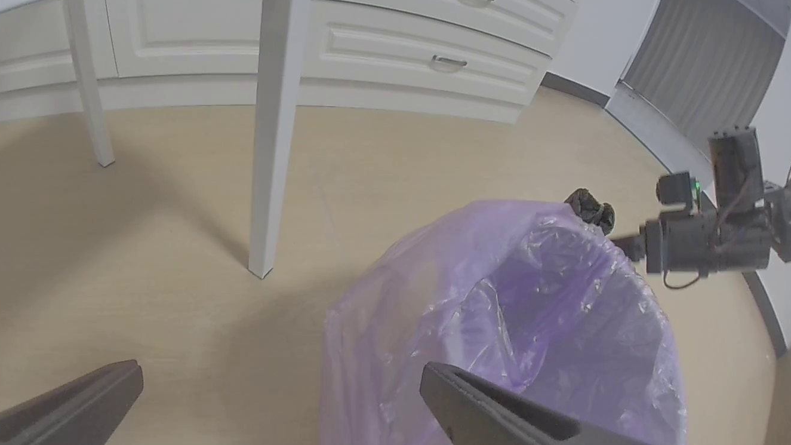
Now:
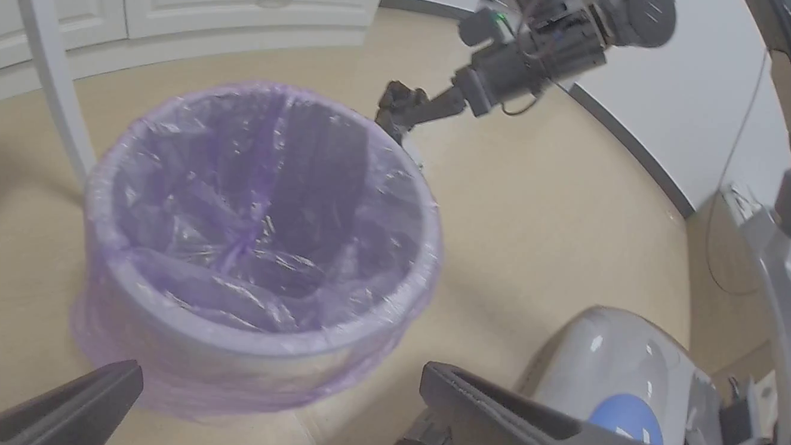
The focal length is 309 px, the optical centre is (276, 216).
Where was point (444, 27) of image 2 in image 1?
[588, 113]
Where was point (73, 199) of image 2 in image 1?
[228, 246]
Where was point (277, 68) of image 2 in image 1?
[438, 137]
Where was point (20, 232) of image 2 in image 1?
[159, 267]
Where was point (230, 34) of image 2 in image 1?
[395, 91]
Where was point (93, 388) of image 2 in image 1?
on the gripper
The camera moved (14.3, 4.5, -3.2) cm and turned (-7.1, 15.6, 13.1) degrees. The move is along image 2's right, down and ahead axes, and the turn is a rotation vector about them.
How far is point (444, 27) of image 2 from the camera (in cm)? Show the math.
In image 1: (588, 113)
Lens distortion: too large to triangulate
Estimated depth ≈ 159.6 cm
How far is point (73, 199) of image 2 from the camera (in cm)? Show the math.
In image 1: (228, 246)
Lens distortion: too large to triangulate
Estimated depth ≈ 44.6 cm
